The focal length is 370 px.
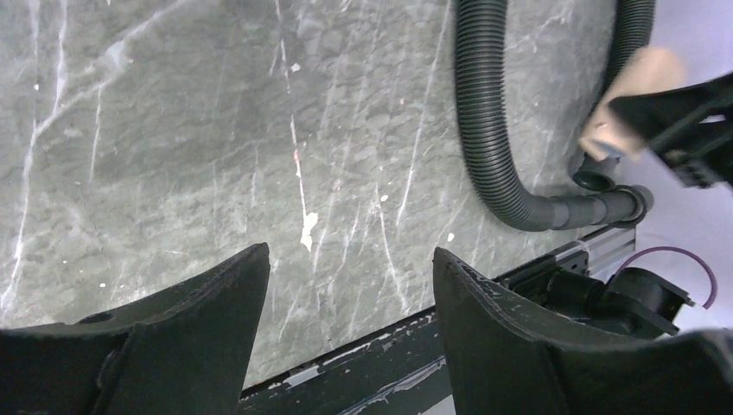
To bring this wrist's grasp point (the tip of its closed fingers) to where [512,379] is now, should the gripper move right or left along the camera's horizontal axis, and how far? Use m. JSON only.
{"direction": "right", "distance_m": 0.034}

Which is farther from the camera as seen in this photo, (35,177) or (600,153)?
(600,153)

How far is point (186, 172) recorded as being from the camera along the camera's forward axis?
0.867 feet

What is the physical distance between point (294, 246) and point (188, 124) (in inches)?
4.93

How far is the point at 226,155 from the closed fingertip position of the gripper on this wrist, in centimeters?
17.2

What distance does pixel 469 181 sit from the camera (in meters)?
0.43

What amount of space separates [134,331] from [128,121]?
0.22m

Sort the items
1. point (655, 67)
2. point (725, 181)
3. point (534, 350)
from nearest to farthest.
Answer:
1. point (534, 350)
2. point (725, 181)
3. point (655, 67)

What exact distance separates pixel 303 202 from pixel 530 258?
35.5cm

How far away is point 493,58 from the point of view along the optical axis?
363 mm

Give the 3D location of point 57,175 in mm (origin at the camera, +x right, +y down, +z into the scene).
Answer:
(-188, -21, 225)

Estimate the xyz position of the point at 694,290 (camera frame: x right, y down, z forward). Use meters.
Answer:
(0.571, 0.139, 0.640)

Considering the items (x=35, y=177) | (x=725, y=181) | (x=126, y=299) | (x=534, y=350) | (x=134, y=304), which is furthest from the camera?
(x=725, y=181)

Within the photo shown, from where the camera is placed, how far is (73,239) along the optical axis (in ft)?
0.77

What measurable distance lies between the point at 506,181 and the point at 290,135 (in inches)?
9.27

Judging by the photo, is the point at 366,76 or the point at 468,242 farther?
the point at 468,242

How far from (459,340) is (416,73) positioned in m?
0.31

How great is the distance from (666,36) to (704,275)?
1.322ft

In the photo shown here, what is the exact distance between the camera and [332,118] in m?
0.32

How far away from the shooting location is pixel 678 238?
0.65 meters

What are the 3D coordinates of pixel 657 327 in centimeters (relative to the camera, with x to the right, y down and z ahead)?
(32.2, 13.0, 40.7)

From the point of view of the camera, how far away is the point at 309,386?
0.34 m

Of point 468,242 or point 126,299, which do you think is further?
point 468,242

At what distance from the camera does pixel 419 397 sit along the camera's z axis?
1.385 ft

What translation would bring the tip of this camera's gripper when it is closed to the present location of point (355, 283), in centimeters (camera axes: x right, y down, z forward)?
(-0.3, 5.3, 20.9)

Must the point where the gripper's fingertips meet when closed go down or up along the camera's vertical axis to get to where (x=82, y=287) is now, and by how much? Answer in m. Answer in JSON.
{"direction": "down", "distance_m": 0.033}

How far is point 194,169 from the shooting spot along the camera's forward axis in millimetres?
267
